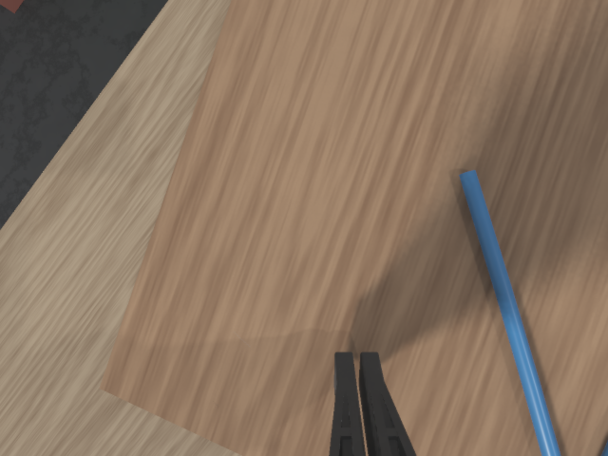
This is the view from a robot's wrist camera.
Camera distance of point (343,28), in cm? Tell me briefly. The distance between the lens and point (343,28) is 14.3 cm.
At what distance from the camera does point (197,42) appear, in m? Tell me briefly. The distance from the camera to point (197,42) is 0.154 m.
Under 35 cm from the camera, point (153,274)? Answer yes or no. yes
